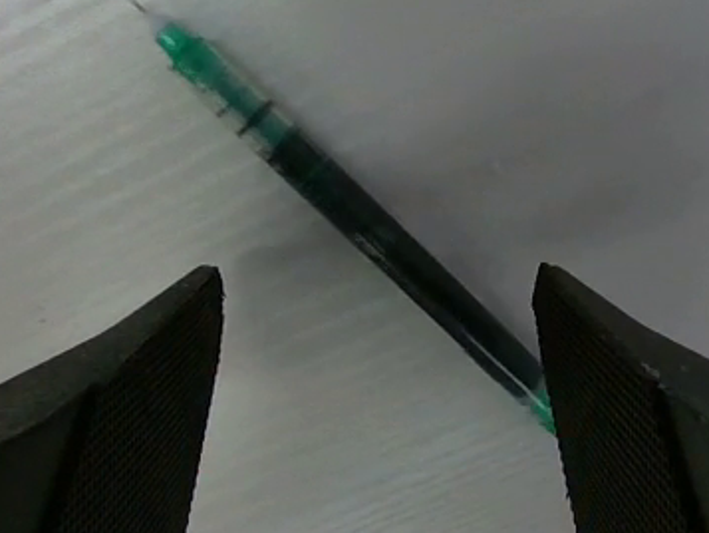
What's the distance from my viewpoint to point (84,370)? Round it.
10 centimeters
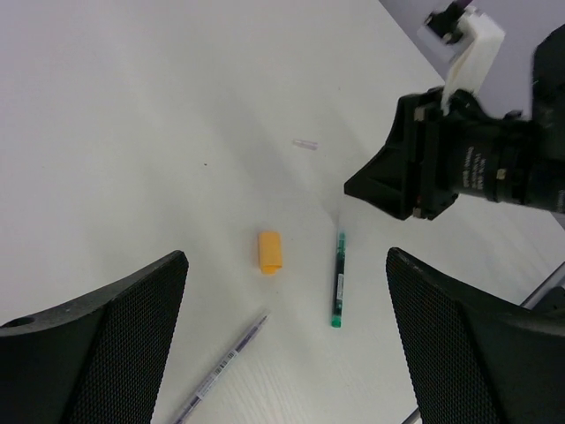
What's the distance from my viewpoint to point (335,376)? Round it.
34 centimeters
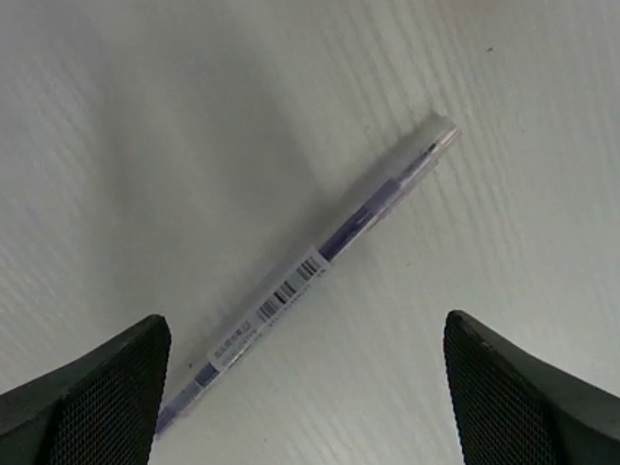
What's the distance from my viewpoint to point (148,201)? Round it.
16 centimeters
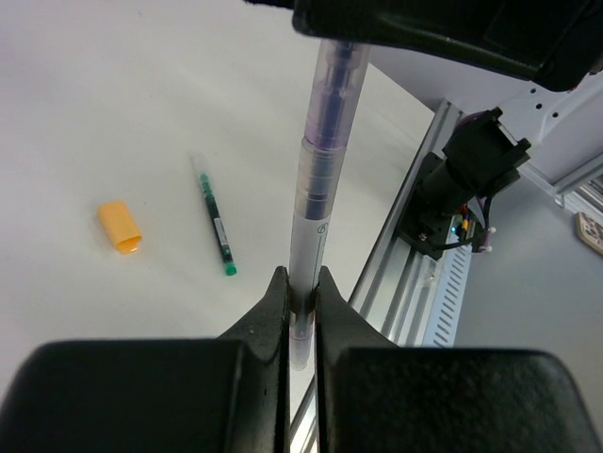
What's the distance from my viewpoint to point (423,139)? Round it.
62 centimeters
